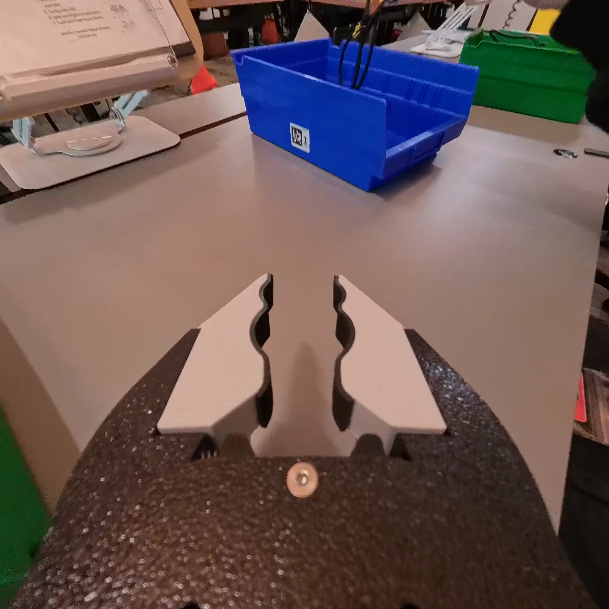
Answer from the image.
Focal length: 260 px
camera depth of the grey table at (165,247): 270 mm.
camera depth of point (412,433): 62 mm.
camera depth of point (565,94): 504 mm.
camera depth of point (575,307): 233 mm.
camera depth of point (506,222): 309 mm.
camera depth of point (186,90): 2840 mm.
